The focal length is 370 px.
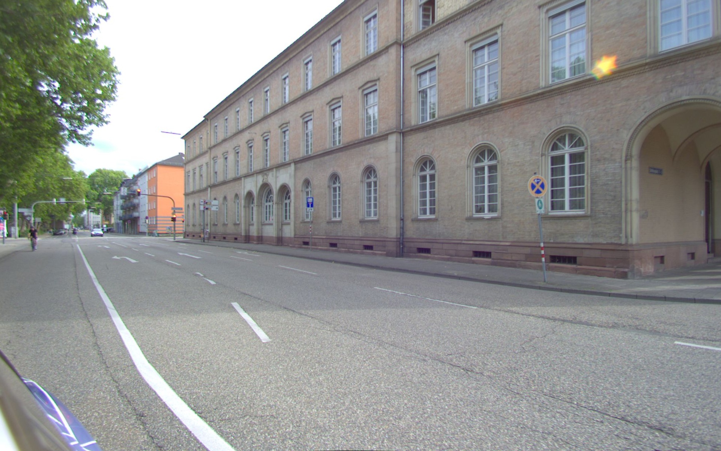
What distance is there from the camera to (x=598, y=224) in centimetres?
1135

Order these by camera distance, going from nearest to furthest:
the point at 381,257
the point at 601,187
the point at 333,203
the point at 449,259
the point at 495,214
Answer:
the point at 601,187, the point at 495,214, the point at 449,259, the point at 381,257, the point at 333,203

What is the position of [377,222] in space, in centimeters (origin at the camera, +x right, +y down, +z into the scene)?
(114, -8, 1898)

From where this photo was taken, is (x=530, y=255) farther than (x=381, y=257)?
No

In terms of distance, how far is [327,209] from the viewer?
22.7 metres

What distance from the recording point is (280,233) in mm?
28208

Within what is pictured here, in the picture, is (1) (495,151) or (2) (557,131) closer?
(2) (557,131)

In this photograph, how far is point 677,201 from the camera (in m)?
12.8

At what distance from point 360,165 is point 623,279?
42.4ft

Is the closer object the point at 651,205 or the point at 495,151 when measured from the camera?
the point at 651,205

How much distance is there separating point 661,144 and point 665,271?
395cm

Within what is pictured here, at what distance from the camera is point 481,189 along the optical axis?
15.3m

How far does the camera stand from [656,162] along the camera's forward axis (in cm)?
1182

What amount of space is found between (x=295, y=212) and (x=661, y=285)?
2043 cm

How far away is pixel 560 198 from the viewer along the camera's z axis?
1273 centimetres

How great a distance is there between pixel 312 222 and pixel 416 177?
8819mm

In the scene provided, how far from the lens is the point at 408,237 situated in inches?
698

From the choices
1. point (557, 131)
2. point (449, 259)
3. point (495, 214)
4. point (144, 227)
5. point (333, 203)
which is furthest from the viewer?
point (144, 227)

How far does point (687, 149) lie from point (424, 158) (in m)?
9.39

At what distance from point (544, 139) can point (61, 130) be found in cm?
2499

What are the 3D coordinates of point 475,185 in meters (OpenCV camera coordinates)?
(4.85, -1.50, 15.06)

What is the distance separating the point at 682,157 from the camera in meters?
13.0

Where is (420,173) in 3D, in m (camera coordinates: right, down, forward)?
(3.05, -2.30, 17.36)
